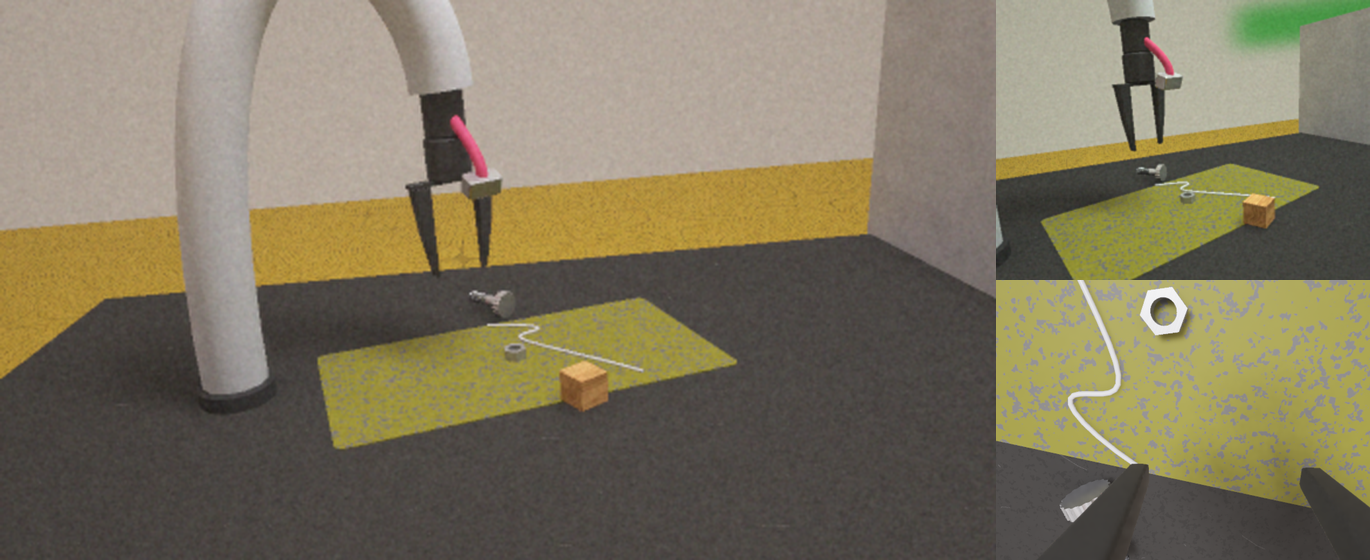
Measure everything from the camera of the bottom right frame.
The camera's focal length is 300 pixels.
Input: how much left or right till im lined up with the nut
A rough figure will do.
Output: 4 cm left, more or less.
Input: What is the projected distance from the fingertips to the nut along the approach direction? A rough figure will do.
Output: That'd be 9 cm.
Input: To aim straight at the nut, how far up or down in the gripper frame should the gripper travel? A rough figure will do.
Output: Around 6 cm up, I think.
